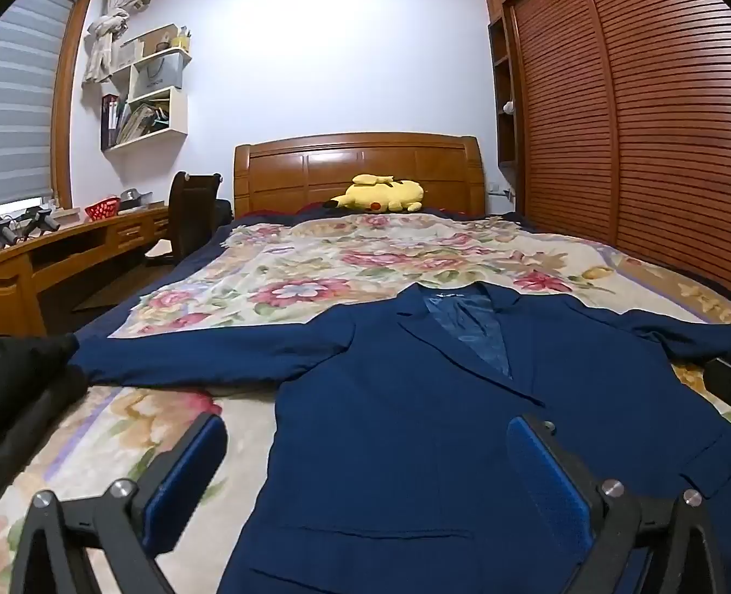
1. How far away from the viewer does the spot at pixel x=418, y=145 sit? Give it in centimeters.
183.7 cm
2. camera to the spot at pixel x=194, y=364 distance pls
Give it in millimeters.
366 mm
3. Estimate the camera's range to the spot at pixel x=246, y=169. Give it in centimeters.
178.5 cm
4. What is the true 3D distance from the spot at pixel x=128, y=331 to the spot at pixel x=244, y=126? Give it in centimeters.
170.2 cm
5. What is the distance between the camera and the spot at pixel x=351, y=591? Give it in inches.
4.9 in
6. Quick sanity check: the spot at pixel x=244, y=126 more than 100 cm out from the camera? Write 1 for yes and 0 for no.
1
